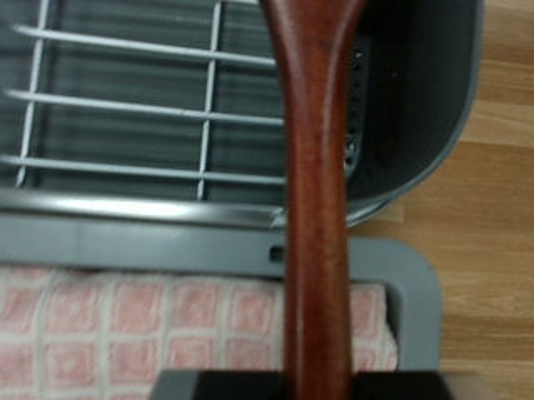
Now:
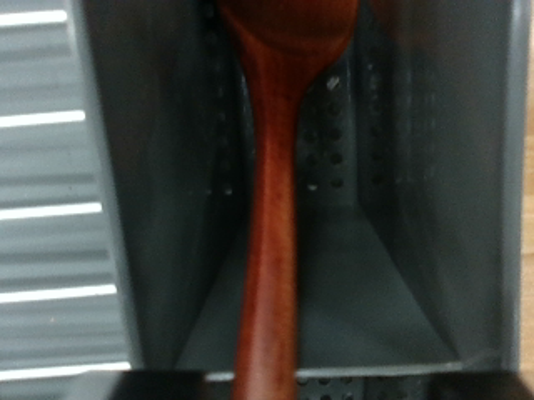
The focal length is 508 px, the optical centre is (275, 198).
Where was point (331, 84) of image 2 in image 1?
out of view
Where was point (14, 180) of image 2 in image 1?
out of view
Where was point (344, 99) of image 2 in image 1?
out of view
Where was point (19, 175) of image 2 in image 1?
out of view
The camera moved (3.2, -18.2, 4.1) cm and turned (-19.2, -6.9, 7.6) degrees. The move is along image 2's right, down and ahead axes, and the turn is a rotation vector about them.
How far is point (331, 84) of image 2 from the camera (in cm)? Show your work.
In image 1: out of view, so can't triangulate
Estimated depth ≈ 16.1 cm
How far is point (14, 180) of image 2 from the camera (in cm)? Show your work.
In image 1: out of view, so can't triangulate
Estimated depth ≈ 18.8 cm
